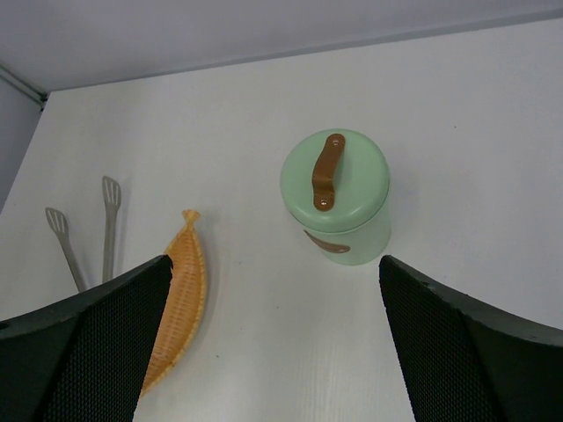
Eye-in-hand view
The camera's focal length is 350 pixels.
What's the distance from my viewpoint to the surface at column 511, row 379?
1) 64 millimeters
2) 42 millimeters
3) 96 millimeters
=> 1
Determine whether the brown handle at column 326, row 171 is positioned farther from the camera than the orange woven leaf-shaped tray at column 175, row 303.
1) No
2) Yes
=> 1
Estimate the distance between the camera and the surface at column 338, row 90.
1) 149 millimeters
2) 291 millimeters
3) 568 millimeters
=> 3
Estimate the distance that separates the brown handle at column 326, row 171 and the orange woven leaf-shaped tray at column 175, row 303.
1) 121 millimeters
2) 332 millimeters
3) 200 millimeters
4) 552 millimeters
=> 2
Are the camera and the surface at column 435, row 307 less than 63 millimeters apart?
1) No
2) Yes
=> 1
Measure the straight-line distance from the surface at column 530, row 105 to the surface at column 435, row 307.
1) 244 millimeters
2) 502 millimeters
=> 2
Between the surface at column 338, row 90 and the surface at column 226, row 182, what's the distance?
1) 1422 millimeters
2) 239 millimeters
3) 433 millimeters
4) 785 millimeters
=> 2
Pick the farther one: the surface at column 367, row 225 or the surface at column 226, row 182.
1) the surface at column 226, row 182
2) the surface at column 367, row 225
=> 1
